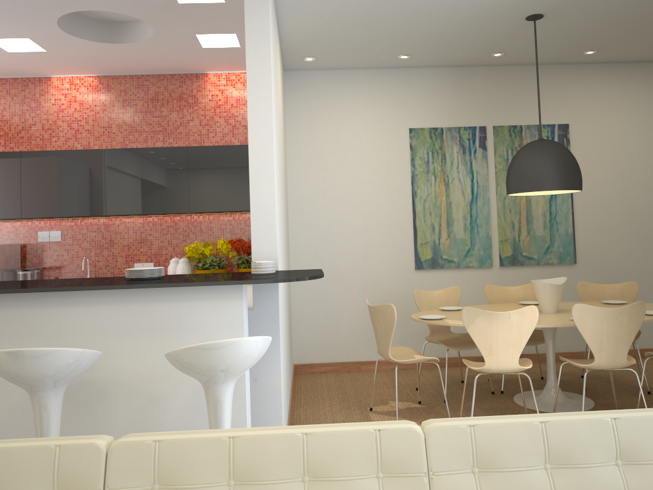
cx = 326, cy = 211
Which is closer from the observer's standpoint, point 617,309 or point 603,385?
point 617,309

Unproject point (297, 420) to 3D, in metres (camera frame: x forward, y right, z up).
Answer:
(4.37, -0.22, -1.62)

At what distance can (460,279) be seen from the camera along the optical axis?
598 cm

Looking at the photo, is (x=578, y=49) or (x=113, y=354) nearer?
(x=113, y=354)

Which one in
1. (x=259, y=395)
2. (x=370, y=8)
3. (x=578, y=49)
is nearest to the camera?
(x=259, y=395)

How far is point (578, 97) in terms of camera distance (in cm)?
612

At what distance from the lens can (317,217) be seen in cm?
595

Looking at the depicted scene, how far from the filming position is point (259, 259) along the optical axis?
3442mm

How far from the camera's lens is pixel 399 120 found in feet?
19.8

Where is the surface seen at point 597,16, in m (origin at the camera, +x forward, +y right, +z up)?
(4.80, 2.30, 1.66)

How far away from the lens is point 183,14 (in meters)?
4.44

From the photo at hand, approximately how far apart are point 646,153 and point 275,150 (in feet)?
15.0

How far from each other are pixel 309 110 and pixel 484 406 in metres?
3.35

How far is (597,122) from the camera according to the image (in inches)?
241

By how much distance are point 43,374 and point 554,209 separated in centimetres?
524

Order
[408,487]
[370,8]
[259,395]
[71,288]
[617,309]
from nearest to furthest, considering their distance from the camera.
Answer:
[408,487] → [71,288] → [259,395] → [617,309] → [370,8]

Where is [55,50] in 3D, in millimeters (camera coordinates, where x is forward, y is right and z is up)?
(5150, -2469, 1473)

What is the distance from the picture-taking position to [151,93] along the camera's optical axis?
5.95 meters

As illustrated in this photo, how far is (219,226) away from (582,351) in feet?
13.3

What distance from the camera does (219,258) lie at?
18.3 feet

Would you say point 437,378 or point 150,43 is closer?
point 150,43

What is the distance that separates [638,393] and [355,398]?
2.38 metres

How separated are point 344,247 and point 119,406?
346 cm
